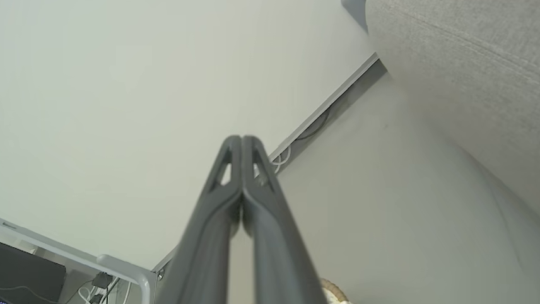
the spot at pixel column 87, row 106 camera depth: 25 inches.
measured depth of the spot at pixel column 493, row 299: 17 inches.
est. distance the spot at pixel column 460, row 221 to the spot at pixel column 54, row 151: 32 inches.
the spot at pixel column 460, row 221 range from camera: 20 inches.
